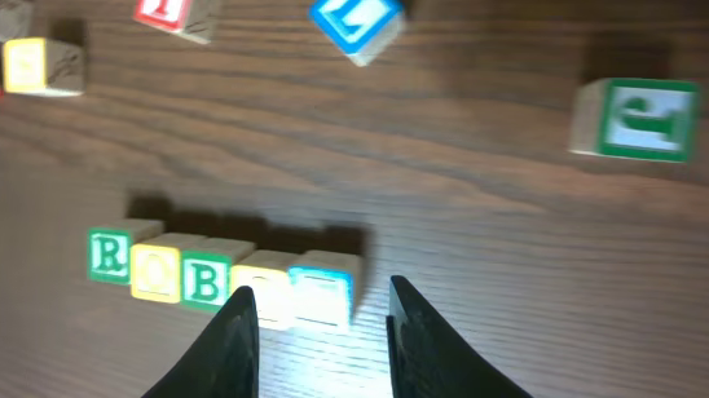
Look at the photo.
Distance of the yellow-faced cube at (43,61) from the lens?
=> 9.4 inches
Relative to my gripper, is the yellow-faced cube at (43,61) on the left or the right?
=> Left
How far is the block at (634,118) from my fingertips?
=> 5.8 inches
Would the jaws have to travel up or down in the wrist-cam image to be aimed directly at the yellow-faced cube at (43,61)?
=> Up
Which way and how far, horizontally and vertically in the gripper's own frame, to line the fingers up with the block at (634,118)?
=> 4.8 inches right, 0.8 inches up
